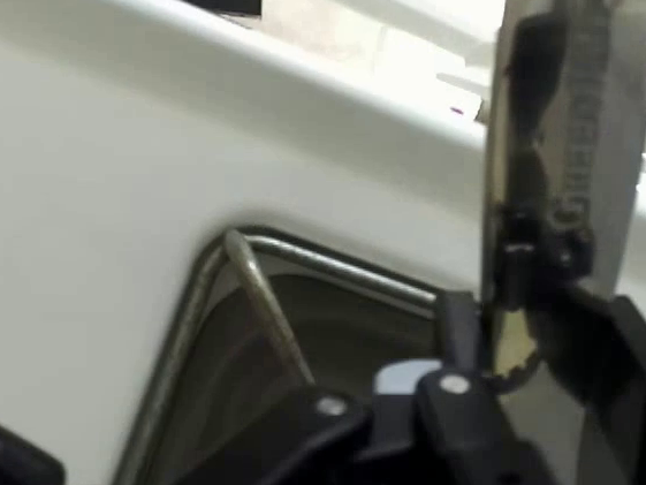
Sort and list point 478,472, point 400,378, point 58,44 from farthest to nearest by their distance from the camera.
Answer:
point 58,44 → point 400,378 → point 478,472

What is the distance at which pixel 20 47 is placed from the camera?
241 mm

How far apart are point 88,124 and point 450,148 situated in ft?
0.350

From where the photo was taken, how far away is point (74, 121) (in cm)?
24.4

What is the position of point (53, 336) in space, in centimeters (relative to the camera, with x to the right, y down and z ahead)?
(-7.7, 2.7, 24.7)

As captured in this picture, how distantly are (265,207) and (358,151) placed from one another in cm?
3.3

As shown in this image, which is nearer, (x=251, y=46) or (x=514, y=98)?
(x=514, y=98)

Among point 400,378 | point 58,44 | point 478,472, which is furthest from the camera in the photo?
point 58,44

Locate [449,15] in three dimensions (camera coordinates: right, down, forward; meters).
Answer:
(0.060, -0.107, 0.398)

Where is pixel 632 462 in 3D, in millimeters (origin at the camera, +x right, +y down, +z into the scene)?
(47, 33, 124)

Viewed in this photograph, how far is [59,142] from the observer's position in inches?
9.60

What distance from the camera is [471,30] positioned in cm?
39.6

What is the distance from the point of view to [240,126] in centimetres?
25.0

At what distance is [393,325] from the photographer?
26.3 centimetres

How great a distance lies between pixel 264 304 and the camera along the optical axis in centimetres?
24.7

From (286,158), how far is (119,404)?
3.44 inches

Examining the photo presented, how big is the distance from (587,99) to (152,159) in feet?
0.458

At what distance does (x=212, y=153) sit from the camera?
0.819 feet

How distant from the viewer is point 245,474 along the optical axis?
0.105 m

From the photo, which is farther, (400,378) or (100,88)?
(100,88)

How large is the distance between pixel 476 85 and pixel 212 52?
109mm

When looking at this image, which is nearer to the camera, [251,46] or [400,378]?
[400,378]

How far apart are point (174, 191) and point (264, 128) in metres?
0.032
